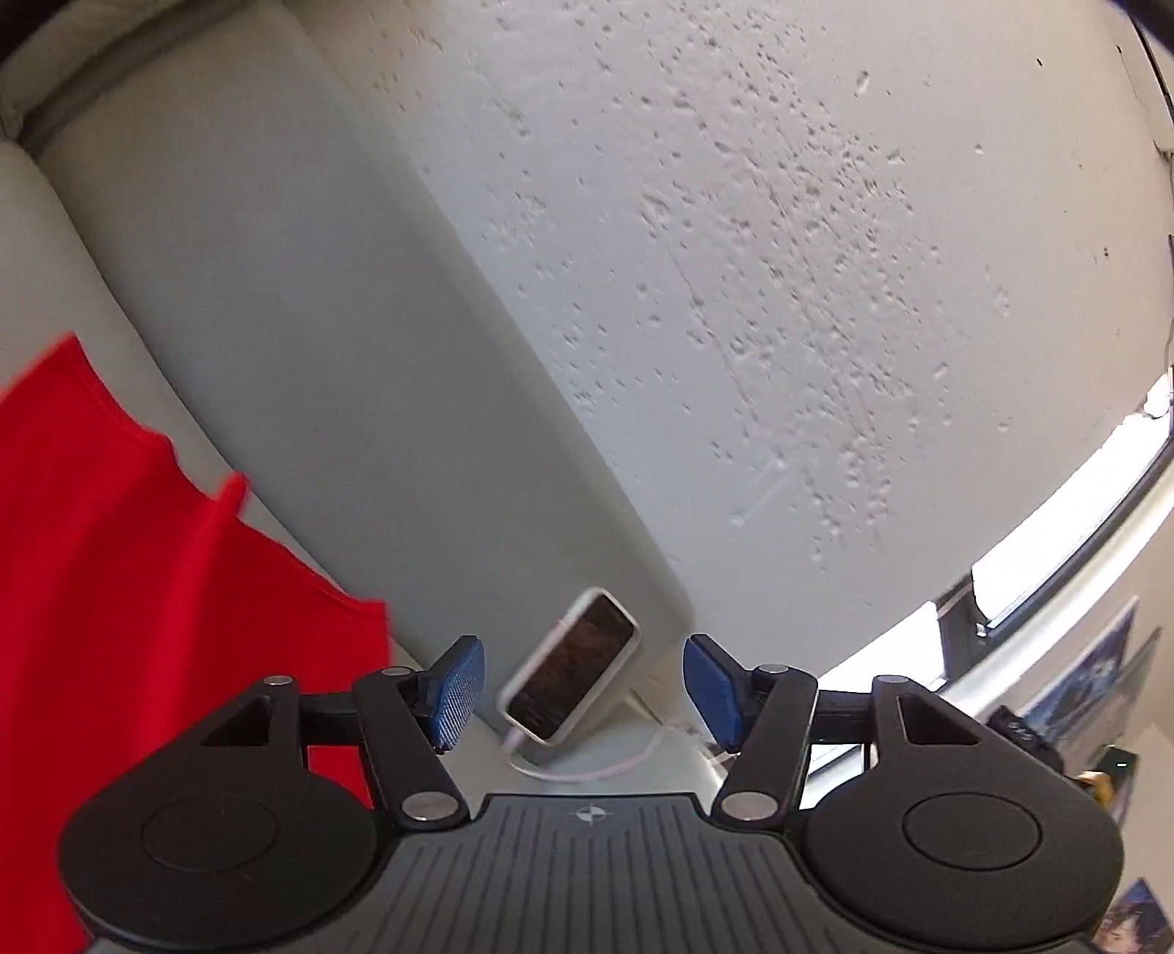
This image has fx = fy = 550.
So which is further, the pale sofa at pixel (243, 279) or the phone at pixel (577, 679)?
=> The phone
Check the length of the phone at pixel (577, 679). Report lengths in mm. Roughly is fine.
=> ~162 millimetres
